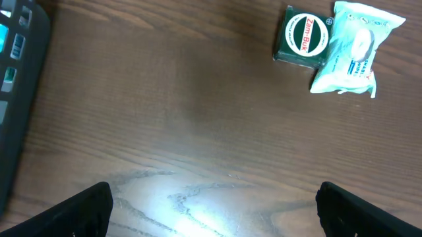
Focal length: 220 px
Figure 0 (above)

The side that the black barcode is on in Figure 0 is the left.
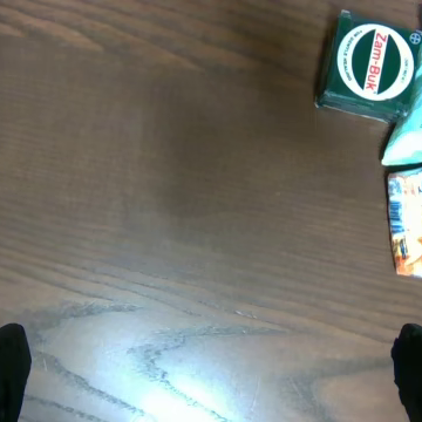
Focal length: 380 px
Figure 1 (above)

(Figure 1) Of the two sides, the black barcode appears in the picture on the right.
